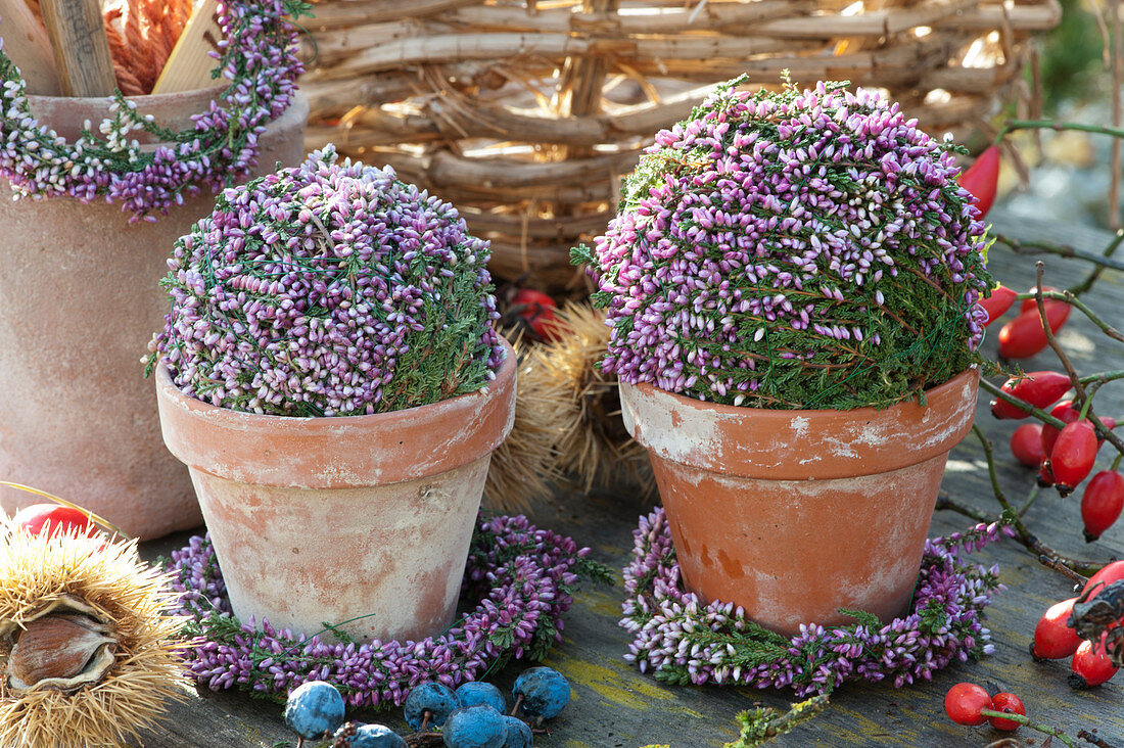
- bigger (the clay pot rim at (344, 438) or the dark red berry at (54, 520)): clay pot rim
- distance from camera to the dark red berry at (54, 520) (mm): 414
- the clay pot rim at (344, 438) z-depth (mm): 368
